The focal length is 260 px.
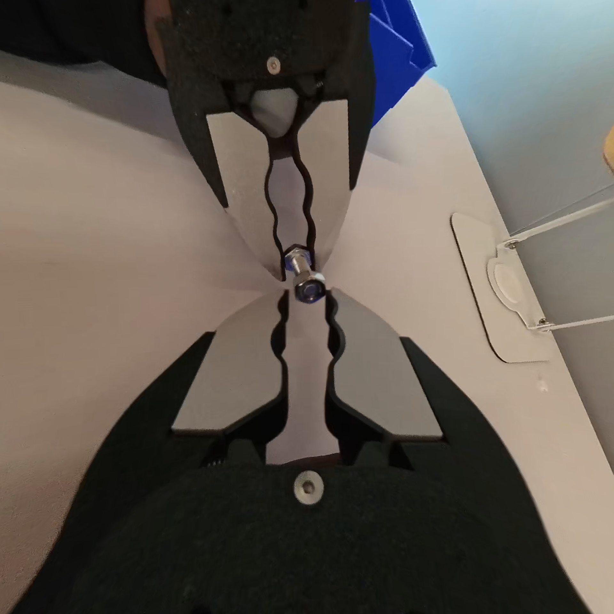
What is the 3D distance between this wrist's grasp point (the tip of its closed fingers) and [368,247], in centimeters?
15.3

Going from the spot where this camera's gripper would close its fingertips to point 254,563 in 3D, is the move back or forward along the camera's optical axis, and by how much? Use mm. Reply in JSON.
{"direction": "back", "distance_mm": 103}

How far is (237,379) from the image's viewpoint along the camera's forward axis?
7.5 centimetres

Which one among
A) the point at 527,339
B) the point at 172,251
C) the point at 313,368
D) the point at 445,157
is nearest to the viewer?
the point at 172,251

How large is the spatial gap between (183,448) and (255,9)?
0.512ft

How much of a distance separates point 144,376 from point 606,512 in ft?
1.760

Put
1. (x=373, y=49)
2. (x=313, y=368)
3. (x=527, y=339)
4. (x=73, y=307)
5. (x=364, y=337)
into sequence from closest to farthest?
(x=364, y=337) < (x=73, y=307) < (x=313, y=368) < (x=373, y=49) < (x=527, y=339)

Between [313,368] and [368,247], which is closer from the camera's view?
[313,368]

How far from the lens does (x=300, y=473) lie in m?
0.051

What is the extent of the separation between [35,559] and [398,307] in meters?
0.278

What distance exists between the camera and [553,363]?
1.248 feet

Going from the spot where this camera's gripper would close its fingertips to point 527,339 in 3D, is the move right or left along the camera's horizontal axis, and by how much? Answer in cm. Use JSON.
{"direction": "right", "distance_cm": 31.1}

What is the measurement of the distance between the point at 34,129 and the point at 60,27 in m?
0.060

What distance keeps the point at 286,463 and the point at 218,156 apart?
7.11 inches

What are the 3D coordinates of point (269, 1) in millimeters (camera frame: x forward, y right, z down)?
(101, -15, -120)

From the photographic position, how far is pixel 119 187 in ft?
0.562

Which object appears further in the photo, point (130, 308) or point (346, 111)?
point (130, 308)

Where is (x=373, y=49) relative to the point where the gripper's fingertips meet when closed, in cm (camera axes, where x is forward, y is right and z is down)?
(8.7, 5.9, -21.9)

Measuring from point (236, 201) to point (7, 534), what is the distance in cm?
17.4

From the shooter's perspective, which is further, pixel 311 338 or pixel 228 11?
pixel 311 338

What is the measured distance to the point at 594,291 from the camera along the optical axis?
385mm

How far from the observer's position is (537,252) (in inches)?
17.54

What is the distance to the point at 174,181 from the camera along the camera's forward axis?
0.629ft

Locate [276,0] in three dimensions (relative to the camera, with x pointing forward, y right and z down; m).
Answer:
(0.102, -0.012, -0.121)

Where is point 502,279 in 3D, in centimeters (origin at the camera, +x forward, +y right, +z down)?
(37.0, 28.1, -3.9)

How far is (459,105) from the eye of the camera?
1.877 ft

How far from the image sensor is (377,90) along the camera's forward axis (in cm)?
26.6
